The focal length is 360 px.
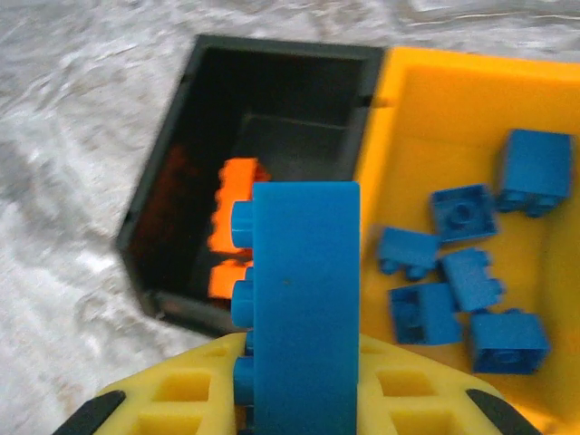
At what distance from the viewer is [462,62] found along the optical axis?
17.6cm

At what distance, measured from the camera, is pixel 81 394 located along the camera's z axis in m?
0.26

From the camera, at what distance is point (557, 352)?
170 millimetres

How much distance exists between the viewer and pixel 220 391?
64mm

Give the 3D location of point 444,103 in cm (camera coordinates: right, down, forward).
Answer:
(8.8, -6.6, 20.2)

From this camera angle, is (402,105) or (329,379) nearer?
(329,379)

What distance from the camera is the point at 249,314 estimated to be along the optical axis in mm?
73

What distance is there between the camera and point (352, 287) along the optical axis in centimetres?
6.4

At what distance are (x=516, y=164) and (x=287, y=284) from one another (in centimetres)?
19.0

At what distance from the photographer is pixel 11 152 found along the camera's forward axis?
1.120 feet

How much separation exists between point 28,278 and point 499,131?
0.37m

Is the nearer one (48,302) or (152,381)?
(152,381)

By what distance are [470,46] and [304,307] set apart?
0.28 meters

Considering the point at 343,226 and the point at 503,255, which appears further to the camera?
the point at 503,255

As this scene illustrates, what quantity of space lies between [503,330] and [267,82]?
0.659 ft

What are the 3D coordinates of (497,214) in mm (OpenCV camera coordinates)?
(130, -2, 222)

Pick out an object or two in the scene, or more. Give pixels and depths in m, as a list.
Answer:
- yellow-orange bin (435, 91): 0.195 m
- black bin (272, 55): 0.208 m
- long blue lego (304, 299): 0.065 m

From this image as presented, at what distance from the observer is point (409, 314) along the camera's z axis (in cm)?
19.6
